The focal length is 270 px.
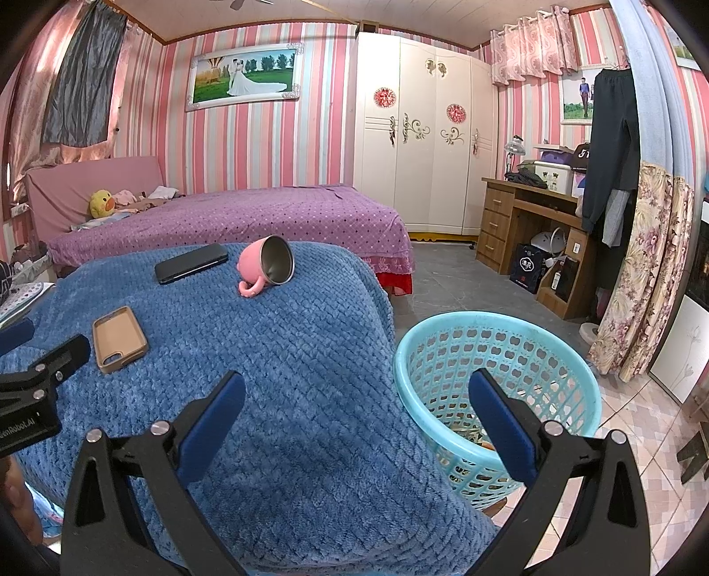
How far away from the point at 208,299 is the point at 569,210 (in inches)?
74.53

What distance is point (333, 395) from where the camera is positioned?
0.222 meters

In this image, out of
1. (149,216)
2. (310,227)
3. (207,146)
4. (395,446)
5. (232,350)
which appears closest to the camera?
(395,446)

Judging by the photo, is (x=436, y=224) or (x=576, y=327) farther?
(x=436, y=224)

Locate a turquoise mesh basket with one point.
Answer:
(533, 366)

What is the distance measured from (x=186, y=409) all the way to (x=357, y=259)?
20.97 inches

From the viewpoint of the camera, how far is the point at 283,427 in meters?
0.191

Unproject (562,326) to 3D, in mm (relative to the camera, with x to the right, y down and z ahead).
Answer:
(1206, 209, 1250)

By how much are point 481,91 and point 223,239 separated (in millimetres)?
2906

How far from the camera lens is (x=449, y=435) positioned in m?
0.180

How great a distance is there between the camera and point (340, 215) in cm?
112.4

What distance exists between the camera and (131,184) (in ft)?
5.929

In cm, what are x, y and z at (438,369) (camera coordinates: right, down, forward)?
(12.0, 11.4, 37.3)

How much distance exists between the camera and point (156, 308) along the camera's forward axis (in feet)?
1.097

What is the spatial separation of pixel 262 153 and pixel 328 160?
0.749 meters

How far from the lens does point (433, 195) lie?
2.533 m

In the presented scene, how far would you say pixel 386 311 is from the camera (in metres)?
0.527

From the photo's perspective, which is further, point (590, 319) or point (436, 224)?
point (436, 224)
